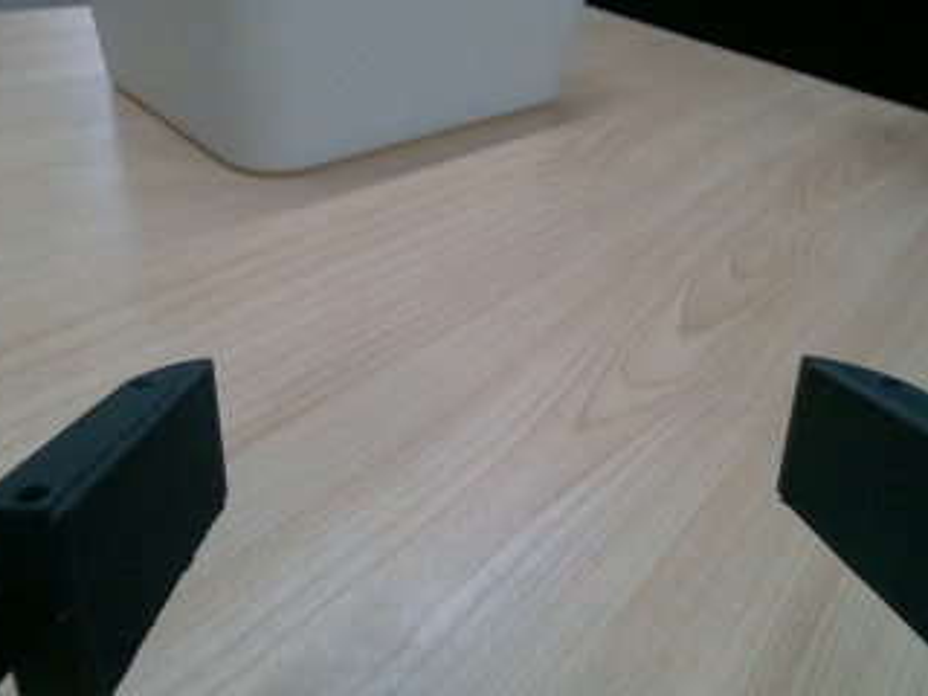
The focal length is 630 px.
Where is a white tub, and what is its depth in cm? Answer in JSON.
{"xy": [297, 82], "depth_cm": 25.9}
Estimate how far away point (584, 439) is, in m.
0.186
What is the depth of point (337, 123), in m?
0.284
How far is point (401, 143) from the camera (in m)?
0.330
